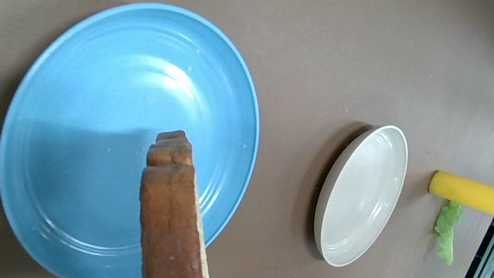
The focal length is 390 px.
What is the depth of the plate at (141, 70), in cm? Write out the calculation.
Actual size ≈ 19.0 cm
Opposite edges: (6, 215), (248, 71)
Apparent size = √((248 − 6)² + (215 − 71)²) = 282 px
Distance = focal length × actual size / apparent size = 390 × 19.0 / 282 = 26.3 cm
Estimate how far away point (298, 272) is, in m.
0.515
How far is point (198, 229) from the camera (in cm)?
12.0
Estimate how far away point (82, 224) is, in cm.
26.2
